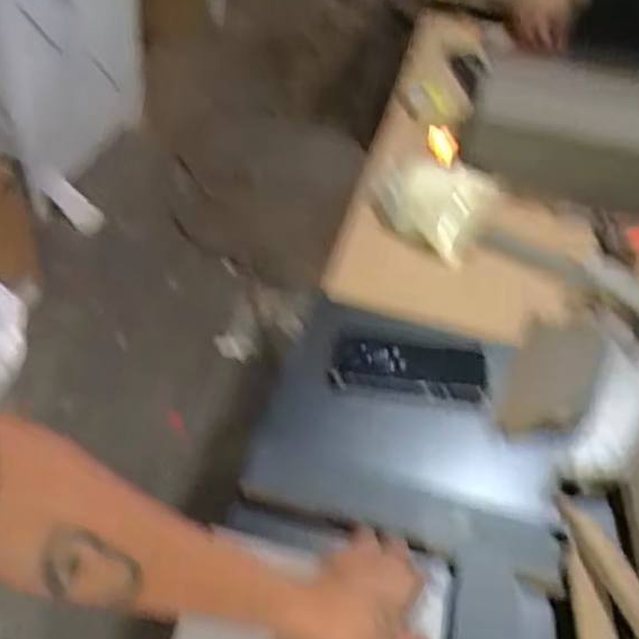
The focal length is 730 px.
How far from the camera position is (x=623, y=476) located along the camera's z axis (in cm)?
68.5

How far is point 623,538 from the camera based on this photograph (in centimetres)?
67.3

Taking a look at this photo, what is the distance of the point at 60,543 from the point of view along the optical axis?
39.8 centimetres

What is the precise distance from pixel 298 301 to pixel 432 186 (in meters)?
0.937

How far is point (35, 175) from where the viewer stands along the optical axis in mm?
2044

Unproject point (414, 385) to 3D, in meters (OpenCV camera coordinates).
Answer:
(0.096, 0.068, 0.750)

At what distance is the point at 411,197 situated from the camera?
1.003m

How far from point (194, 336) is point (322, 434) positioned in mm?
1243

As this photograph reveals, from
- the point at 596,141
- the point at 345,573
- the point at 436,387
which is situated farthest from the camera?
the point at 596,141

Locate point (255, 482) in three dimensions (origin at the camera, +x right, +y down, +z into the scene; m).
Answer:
(-0.058, 0.147, 0.652)

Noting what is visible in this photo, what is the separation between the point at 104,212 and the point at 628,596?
187.6 cm

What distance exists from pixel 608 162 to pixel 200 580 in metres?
0.874

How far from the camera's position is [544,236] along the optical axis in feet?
2.985

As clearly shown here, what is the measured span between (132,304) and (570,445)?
1451 millimetres

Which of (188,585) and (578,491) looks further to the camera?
(578,491)

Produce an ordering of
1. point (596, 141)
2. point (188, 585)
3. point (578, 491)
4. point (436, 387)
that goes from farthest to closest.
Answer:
1. point (596, 141)
2. point (436, 387)
3. point (578, 491)
4. point (188, 585)

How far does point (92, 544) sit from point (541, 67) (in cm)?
95.4

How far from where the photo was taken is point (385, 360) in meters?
0.769

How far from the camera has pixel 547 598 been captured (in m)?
0.604

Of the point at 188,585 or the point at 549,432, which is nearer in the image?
the point at 188,585

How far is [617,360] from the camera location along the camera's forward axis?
30.61 inches

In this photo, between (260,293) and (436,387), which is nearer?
(436,387)

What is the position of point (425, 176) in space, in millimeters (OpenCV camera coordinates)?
(143, -195, 993)
